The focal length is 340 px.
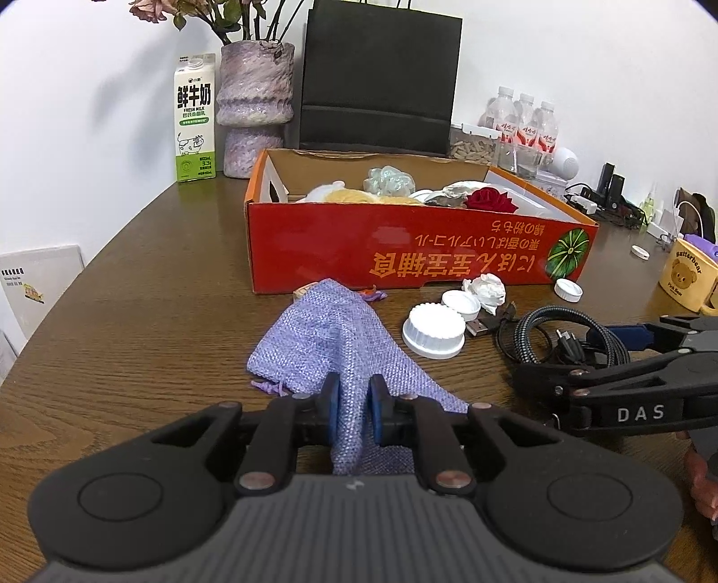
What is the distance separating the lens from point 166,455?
61 mm

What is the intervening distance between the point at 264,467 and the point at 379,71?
1.886ft

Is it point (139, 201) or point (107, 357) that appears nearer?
point (107, 357)

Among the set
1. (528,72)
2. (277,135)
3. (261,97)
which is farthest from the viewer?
(528,72)

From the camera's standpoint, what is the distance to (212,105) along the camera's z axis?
0.464 m

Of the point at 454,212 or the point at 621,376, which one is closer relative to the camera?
the point at 621,376

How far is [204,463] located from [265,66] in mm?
548

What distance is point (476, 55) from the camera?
0.537m

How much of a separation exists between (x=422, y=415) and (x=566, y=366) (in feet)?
0.351

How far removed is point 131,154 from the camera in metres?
0.552

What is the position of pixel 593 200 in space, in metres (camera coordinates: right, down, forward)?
(0.627, -0.265, 0.696)

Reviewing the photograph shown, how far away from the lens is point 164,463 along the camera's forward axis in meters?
0.058

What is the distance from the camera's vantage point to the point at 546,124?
0.600 m

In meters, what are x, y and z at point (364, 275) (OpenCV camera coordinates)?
(0.006, -0.019, 0.251)

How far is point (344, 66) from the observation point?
17.63 inches

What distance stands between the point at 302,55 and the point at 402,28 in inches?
7.82

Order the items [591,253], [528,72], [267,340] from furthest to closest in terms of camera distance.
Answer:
[528,72], [591,253], [267,340]

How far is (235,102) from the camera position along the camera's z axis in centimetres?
44.1

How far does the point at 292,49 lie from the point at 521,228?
480mm

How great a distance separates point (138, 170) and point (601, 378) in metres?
0.805

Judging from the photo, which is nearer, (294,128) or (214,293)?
(214,293)

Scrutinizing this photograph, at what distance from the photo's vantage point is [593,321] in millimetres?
202

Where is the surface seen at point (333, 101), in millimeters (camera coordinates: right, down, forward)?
(-38, -327, 478)
